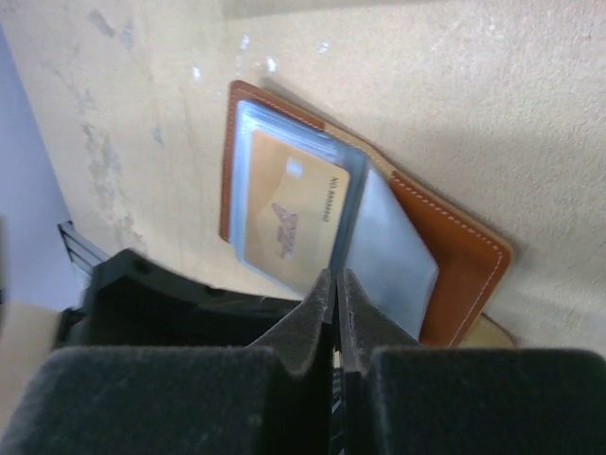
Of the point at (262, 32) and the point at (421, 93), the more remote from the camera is the point at (262, 32).
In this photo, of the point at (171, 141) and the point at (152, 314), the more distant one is the point at (171, 141).
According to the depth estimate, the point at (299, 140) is 7 in from the camera.
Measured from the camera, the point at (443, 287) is 7 in away.
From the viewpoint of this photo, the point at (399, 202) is 7 in away.
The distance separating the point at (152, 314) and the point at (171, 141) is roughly 7 in.
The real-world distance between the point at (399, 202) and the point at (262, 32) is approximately 4 in.
